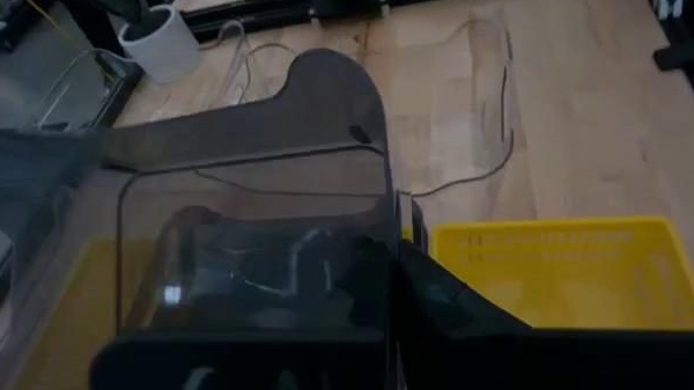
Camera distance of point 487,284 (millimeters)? Close to 299 mm.
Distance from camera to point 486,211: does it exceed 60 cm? no
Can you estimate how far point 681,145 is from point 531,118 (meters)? The distance is about 0.127 m.
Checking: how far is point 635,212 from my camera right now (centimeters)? Somewhere near 29.7 cm.
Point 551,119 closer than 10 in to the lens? no
